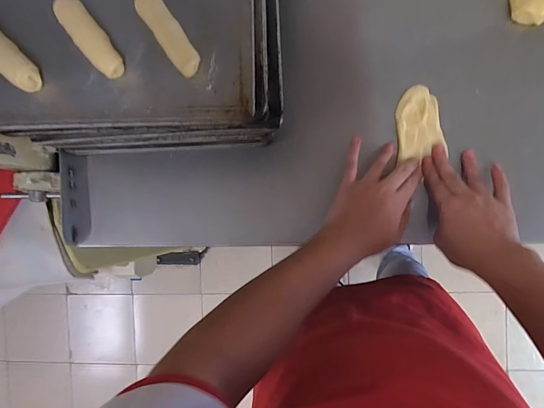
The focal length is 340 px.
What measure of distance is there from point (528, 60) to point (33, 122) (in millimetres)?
625

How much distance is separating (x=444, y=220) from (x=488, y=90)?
0.21 m

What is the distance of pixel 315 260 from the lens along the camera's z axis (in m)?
0.37

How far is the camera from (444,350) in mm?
338

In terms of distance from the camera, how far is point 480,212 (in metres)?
0.39

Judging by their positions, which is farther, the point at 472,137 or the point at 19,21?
the point at 472,137

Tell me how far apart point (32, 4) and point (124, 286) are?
1.35 metres

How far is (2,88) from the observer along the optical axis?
1.252 feet

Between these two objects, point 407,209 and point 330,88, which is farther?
point 330,88

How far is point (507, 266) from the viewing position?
352 mm

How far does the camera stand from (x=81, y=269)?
726 mm

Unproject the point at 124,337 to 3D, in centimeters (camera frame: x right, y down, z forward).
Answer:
(-75.9, 69.6, 173.9)

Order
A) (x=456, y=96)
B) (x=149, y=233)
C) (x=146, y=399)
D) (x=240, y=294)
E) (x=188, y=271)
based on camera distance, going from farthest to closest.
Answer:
(x=188, y=271) > (x=149, y=233) > (x=456, y=96) > (x=240, y=294) > (x=146, y=399)

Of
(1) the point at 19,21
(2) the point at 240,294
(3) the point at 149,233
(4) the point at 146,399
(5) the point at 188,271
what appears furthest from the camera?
(5) the point at 188,271

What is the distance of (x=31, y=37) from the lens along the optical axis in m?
0.40

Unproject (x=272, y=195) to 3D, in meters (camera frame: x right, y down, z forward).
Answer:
(0.003, -0.012, 0.541)

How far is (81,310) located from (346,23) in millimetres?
1527

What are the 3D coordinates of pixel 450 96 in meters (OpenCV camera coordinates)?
(0.257, -0.152, 0.484)

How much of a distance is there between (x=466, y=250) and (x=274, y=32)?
342 mm

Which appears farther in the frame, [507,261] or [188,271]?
[188,271]

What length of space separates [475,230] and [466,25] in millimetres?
293

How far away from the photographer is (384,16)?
513 mm

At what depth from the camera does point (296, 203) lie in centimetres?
53.2
